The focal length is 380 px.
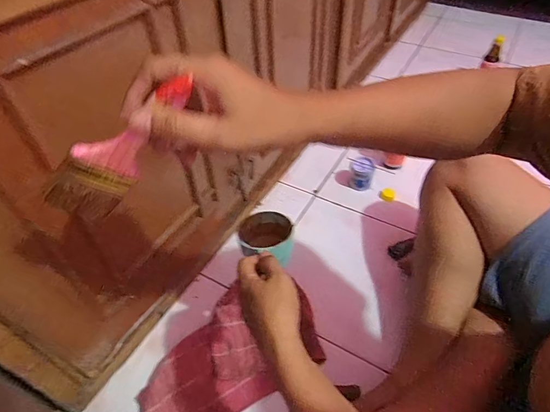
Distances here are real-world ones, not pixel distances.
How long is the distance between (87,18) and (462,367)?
659 mm

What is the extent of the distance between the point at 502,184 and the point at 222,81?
503 mm

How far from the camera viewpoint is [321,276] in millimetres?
745

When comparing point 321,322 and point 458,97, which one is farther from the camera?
point 321,322

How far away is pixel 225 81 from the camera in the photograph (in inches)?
10.73

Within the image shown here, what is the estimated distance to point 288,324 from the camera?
39.5 centimetres

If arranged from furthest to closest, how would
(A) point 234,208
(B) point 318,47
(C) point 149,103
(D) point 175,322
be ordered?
(B) point 318,47 → (A) point 234,208 → (D) point 175,322 → (C) point 149,103

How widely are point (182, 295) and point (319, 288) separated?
0.859 ft

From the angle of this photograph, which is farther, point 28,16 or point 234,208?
point 234,208

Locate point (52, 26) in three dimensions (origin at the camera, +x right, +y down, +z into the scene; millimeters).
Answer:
(-215, -174, 365)

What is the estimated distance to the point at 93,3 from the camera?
38.6 cm

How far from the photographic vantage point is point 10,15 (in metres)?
0.335

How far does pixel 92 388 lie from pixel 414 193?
0.739 m

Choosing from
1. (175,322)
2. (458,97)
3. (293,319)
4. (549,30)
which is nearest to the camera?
(458,97)

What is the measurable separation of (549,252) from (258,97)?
1.738 feet

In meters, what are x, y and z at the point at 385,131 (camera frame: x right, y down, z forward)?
(0.098, -0.066, 0.331)

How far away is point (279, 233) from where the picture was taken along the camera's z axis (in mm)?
570

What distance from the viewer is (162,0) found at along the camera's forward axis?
0.442 meters

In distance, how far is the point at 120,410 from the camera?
23.81 inches

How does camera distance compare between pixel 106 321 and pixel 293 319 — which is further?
pixel 106 321

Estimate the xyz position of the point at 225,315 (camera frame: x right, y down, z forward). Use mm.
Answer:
(-87, 194, 671)

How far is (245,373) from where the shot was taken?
627mm

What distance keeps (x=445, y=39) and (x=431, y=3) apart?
34.6 cm
